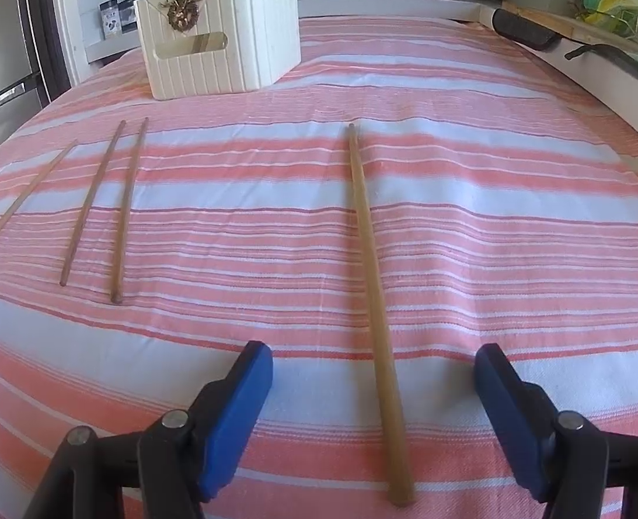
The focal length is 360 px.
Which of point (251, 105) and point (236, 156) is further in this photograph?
point (251, 105)

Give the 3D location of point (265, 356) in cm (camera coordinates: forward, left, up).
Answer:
(10.9, 1.7, -3.0)

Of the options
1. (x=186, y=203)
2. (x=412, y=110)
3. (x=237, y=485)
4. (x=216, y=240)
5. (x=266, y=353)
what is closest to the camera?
(x=237, y=485)

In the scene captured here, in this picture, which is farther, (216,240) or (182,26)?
(182,26)

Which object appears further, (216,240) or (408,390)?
(216,240)

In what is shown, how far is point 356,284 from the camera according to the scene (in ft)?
0.471

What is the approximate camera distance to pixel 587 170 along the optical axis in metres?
0.190

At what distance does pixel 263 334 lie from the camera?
0.131 meters

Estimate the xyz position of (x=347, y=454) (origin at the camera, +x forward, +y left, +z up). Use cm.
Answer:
(9.5, -0.7, -5.7)

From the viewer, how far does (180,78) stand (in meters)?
0.329

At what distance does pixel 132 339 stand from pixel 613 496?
0.186m

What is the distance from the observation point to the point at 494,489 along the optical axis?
0.261 feet

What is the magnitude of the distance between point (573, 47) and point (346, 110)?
12.22 inches

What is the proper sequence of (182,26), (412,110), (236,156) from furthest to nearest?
(182,26)
(412,110)
(236,156)

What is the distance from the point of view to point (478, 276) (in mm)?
139

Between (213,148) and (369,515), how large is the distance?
239 mm

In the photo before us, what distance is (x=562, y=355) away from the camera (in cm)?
10.8

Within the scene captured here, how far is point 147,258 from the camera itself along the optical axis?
0.549 feet

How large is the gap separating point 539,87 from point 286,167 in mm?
307

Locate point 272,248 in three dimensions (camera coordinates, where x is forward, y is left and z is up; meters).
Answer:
(0.164, 0.021, 0.005)

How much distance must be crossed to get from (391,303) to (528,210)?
99 millimetres

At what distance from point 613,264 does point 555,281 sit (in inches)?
1.63

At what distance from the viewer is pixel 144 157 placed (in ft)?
0.817
